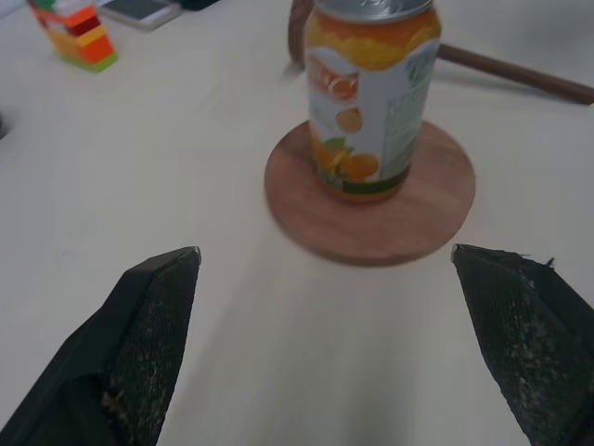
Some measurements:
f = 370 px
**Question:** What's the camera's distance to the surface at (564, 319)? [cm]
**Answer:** 6.4 centimetres.

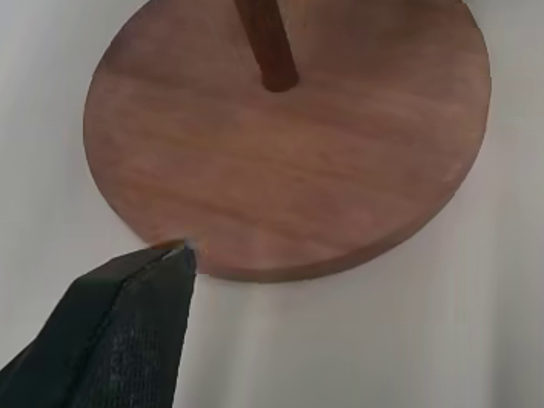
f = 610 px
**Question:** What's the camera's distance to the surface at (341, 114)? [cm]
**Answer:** 20.2 centimetres.

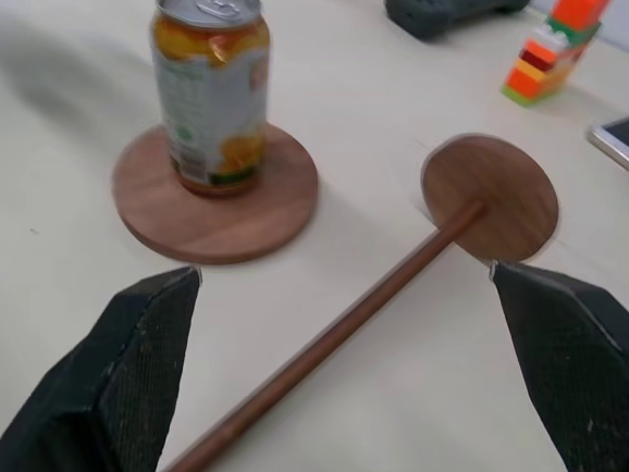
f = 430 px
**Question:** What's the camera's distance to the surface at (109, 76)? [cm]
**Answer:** 37.0 centimetres.

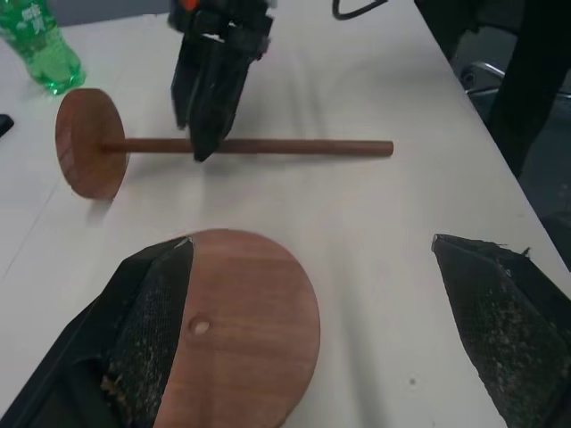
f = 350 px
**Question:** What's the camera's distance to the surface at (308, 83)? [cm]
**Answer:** 37.1 centimetres.

